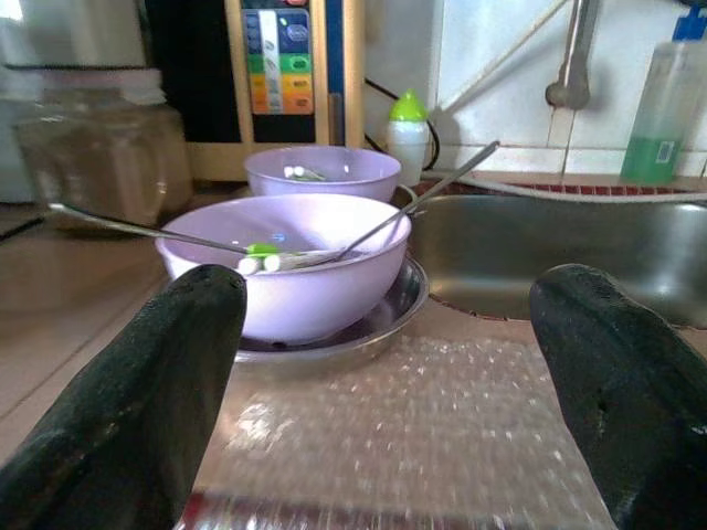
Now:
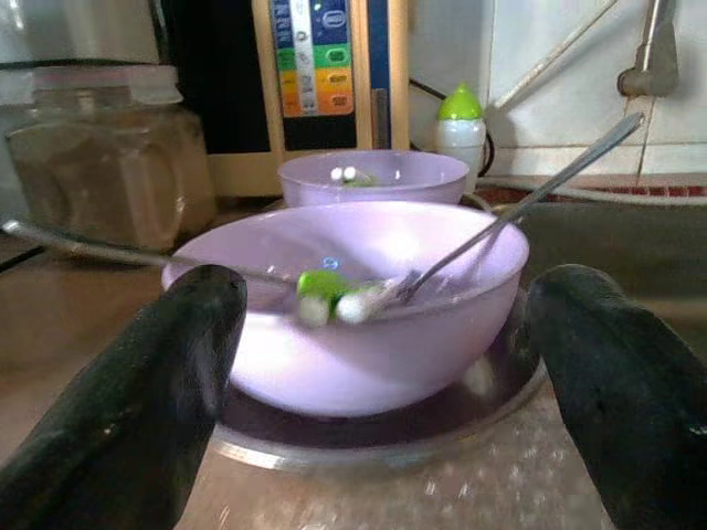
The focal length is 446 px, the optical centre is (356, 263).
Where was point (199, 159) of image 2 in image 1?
[179, 149]
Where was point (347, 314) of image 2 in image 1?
[275, 268]
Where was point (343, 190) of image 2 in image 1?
[296, 183]
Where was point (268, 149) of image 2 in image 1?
[239, 141]
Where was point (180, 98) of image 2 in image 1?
[164, 100]
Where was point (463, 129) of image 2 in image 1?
[409, 130]
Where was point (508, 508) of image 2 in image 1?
[381, 398]
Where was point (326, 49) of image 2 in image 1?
[290, 57]
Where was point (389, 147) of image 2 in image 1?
[343, 143]
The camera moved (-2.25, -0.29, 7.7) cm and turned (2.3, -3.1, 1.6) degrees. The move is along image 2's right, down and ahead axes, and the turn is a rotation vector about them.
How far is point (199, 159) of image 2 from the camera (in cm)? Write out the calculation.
In image 1: (179, 149)
Lens distortion: small
Corrected for the turn = (179, 149) rotated by (-2.3, 3.1, -1.6) degrees = (205, 174)
Shift in y = 174 - 159 = 15 px
Pixels from centre = 174 - 263 = -89 px
Depth = (focal length × move down - pixels from centre × move ahead) / shift = (446 × (-0.29) - (-89) × 7.7) / 15 = (-129.34 - (-685.3)) / 15 = 555.96 / 15 = 37.1 cm
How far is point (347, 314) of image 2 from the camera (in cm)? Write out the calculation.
In image 1: (275, 268)
Lens distortion: small
Corrected for the turn = (275, 268) rotated by (-2.3, 3.1, -1.6) degrees = (300, 288)
Shift in x = 300 - 347 = -47 px
Pixels from centre = 300 - 356 = -56 px
Depth = (focal length × move right - pixels from centre × move ahead) / shift = (446 × (-2.25) - (-56) × 7.7) / (-47) = (-1003.5 - (-431.2)) / (-47) = -572.3 / (-47) = 12.2 cm
